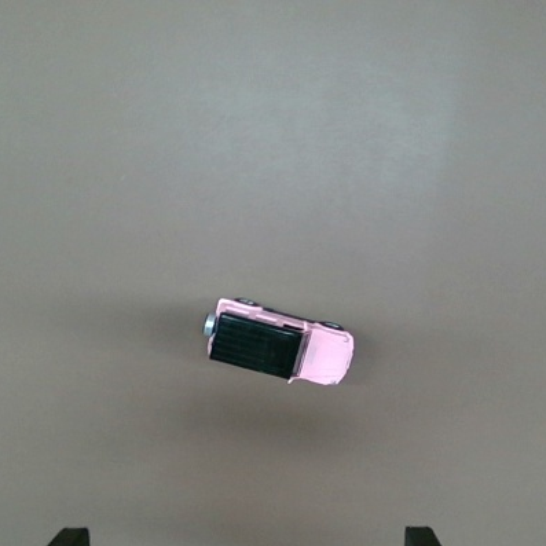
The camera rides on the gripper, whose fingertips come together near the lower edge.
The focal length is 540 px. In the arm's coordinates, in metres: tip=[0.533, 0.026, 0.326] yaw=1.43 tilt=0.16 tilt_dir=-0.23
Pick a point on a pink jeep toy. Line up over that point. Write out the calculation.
Pink jeep toy: at (257, 337)
Where the gripper would land: (274, 324)
Offset right in the image ≈ -0.013 m
Offset up in the image ≈ -0.010 m
Image right, in the arm's axes = (cos(yaw), sin(yaw)) = (cos(1.43), sin(1.43)) = (0.140, 0.990)
Image up, in the arm's axes = (-sin(yaw), cos(yaw)) = (-0.990, 0.140)
Move = offset right * image right + offset up * image up = -0.013 * (0.140, 0.990) + (-0.010) * (-0.990, 0.140) = (0.008, -0.014) m
Target = tip + move = (0.533, 0.026) + (0.008, -0.014) = (0.541, 0.012) m
Distance to move = sqrt(0.008^2 + (-0.014)^2) = 0.016 m
Lined up to begin with (within 0.02 m)? 0.016 < 0.02, so yes
